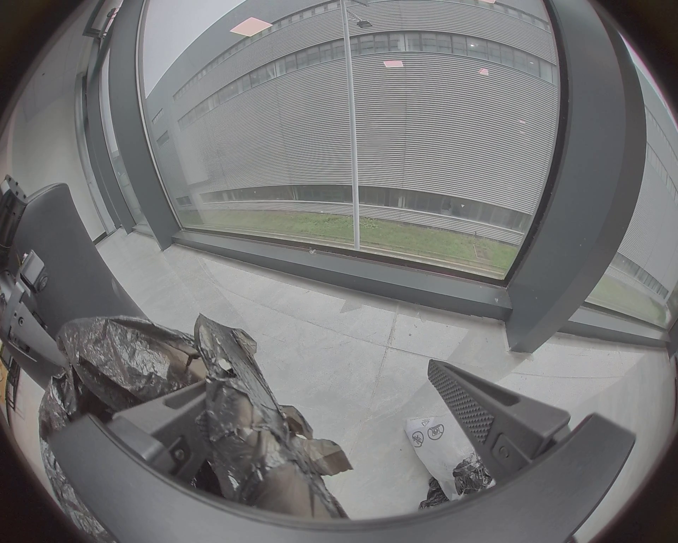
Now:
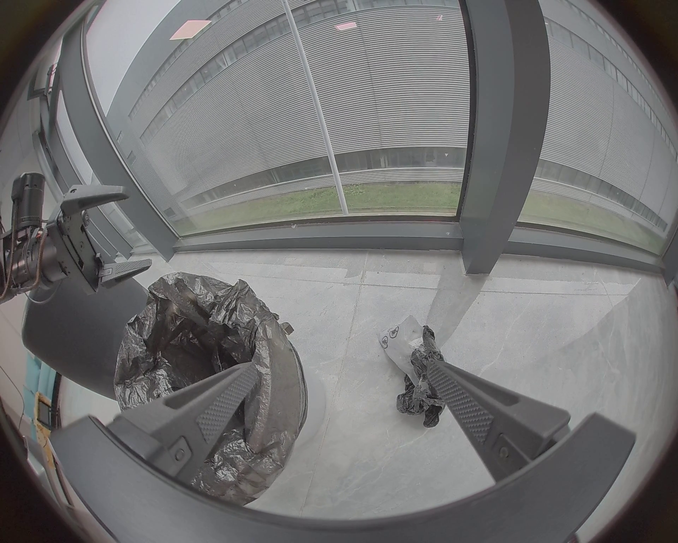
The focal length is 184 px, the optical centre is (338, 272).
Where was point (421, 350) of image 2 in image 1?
[472, 462]
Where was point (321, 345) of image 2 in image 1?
[324, 422]
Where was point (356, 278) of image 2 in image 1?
[382, 336]
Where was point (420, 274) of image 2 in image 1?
[459, 346]
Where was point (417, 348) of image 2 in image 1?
[466, 459]
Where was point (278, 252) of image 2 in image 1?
[286, 278]
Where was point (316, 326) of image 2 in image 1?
[321, 393]
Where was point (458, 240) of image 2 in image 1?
[505, 310]
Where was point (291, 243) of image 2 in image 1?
[305, 271]
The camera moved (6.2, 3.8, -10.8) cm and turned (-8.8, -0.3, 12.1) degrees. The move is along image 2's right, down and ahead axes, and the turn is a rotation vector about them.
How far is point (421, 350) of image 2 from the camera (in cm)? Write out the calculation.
Match in image 1: (472, 462)
Lens distortion: too large to triangulate
Depth ≈ 25.4 cm
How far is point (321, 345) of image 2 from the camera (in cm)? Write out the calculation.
Match in image 1: (324, 422)
Lens distortion: too large to triangulate
Depth ≈ 38.1 cm
